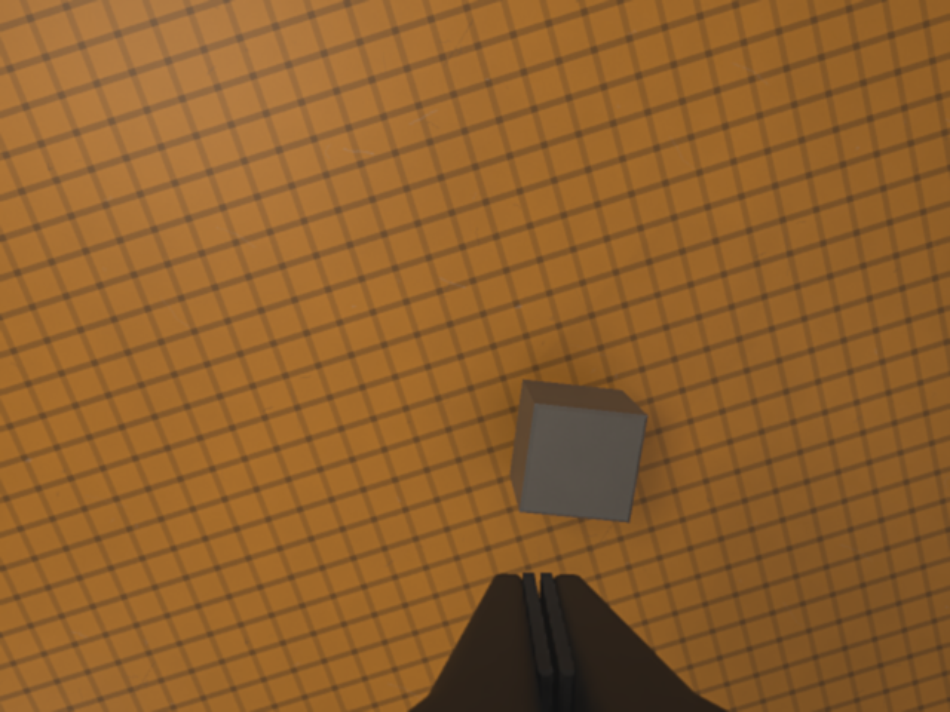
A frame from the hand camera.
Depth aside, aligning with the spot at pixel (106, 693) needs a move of 5.0 inches to the left and 3.7 inches down.
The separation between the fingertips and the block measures 3.6 inches.
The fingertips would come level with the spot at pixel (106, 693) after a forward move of 4.6 inches.
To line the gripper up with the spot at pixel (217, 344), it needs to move 3.3 inches to the left.
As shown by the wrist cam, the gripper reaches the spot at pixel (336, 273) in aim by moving up.
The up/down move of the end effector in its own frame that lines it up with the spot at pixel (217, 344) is 0.8 inches up.
